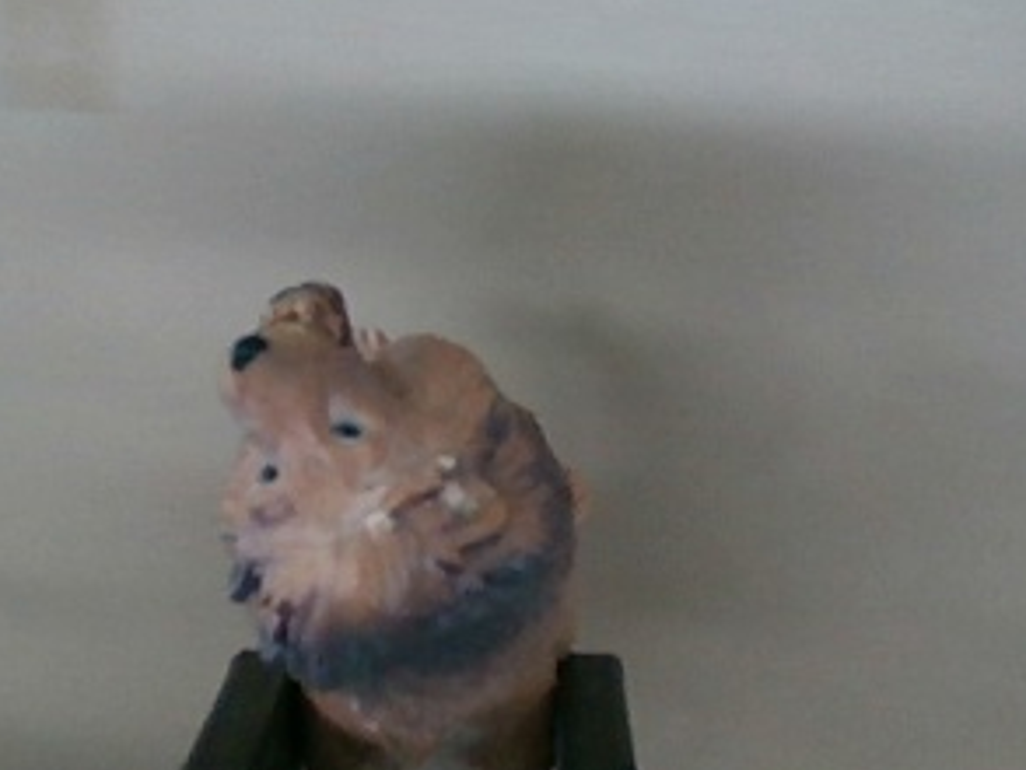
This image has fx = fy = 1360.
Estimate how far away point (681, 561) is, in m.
0.284
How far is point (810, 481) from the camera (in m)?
0.279
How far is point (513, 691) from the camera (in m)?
0.132
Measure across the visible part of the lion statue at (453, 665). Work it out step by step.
Real size ≈ 2.8 cm
Opposite edges: (274, 661), (558, 668)
Apparent size = √((558 − 274)² + (668 − 661)²) = 284 px
